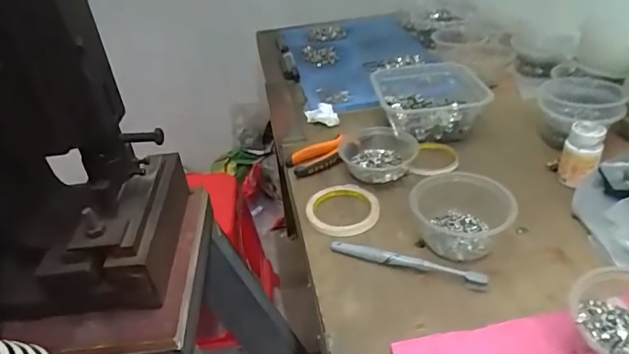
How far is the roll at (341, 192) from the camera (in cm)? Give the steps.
Opposite edges: (305, 210), (379, 210)
Real span across the line of sight ≈ 10.2 cm
Span in pixels = 379 - 305 = 74 px
Focal length ≈ 460 px
Distance from the camera = focal length × real span / span in pixels = 460 × 10.2 / 74 = 63.4 cm
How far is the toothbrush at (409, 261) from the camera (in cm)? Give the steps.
Opposite edges: (331, 244), (488, 281)
Real span across the line of sight ≈ 18.7 cm
Span in pixels = √((488 - 331)² + (281 - 244)²) = 161 px
Distance from the camera = focal length × real span / span in pixels = 460 × 18.7 / 161 = 53.4 cm
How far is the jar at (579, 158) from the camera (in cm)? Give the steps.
Opposite edges: (591, 121), (571, 187)
Real span across the line of sight ≈ 9.2 cm
Span in pixels = √((591 - 571)² + (187 - 121)²) = 69 px
Distance from the camera = focal length × real span / span in pixels = 460 × 9.2 / 69 = 61.3 cm
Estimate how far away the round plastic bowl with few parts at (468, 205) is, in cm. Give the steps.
Opposite edges: (410, 207), (518, 207)
Real span across the line of sight ≈ 13.0 cm
Span in pixels = 518 - 410 = 108 px
Distance from the camera = focal length × real span / span in pixels = 460 × 13.0 / 108 = 55.4 cm
